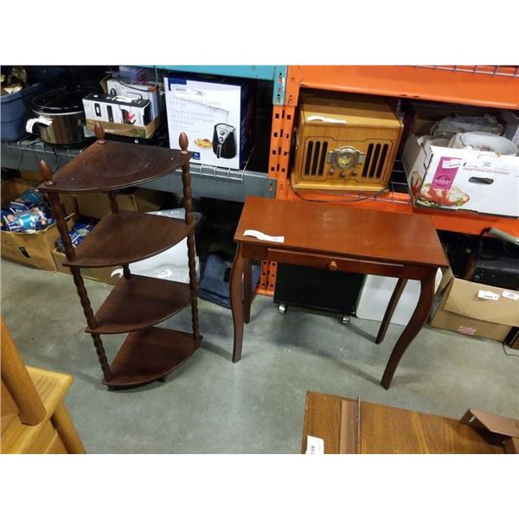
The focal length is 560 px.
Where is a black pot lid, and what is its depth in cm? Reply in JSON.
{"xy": [61, 99], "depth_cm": 255.8}
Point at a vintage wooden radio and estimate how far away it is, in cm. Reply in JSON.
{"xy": [344, 143], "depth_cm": 230.7}
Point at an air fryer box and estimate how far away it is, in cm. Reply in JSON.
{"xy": [212, 118], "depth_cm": 235.1}
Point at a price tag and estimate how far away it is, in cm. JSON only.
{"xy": [263, 236], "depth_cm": 210.7}
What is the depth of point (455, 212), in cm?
236.9
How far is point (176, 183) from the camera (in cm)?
255.8
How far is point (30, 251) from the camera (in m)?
2.85
